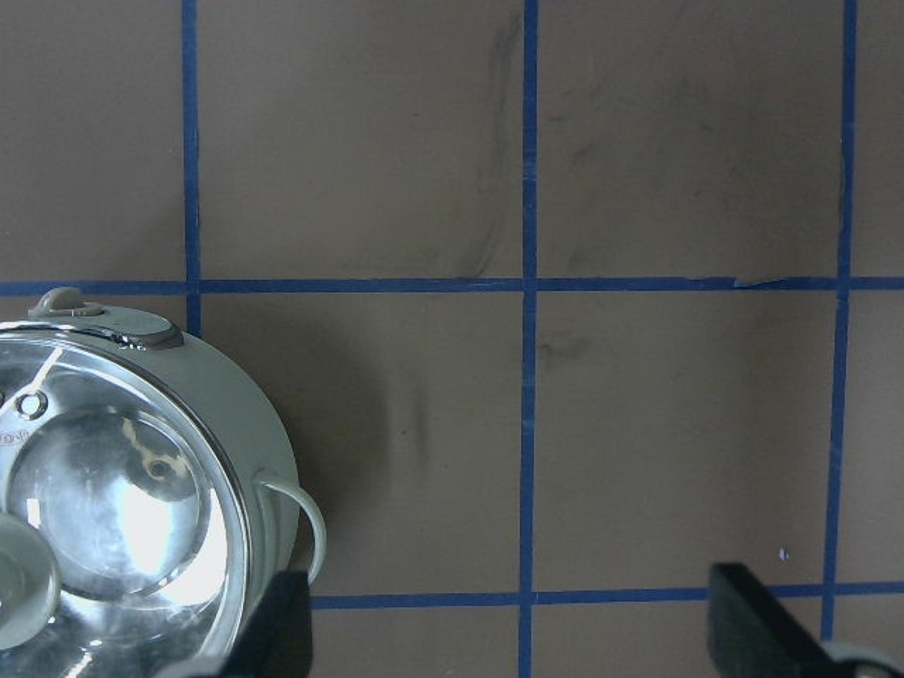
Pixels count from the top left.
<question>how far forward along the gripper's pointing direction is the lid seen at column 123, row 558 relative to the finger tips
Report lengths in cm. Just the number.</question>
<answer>26.3</answer>
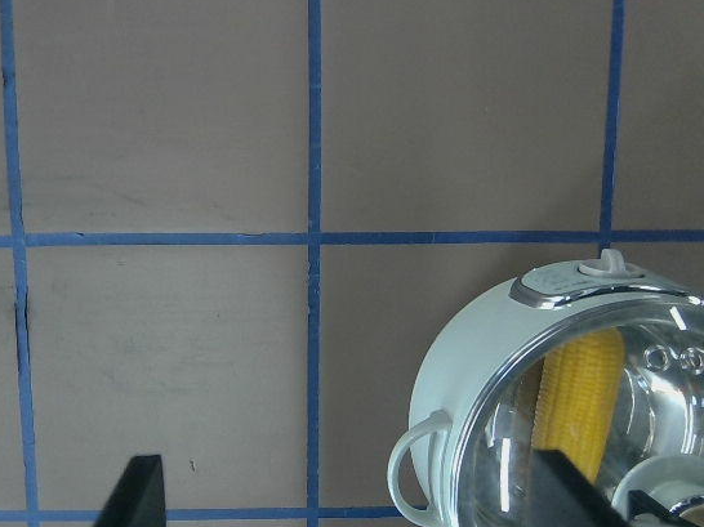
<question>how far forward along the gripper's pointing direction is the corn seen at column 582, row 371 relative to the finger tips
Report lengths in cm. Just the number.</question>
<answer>24.2</answer>
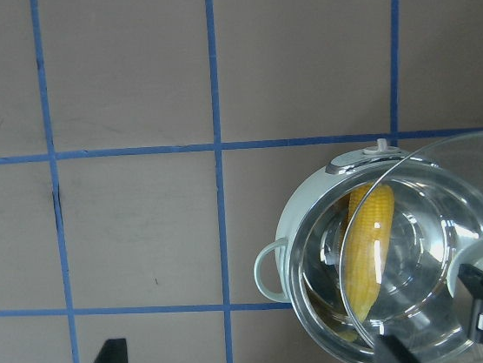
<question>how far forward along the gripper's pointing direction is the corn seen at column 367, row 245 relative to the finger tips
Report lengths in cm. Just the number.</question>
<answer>31.3</answer>
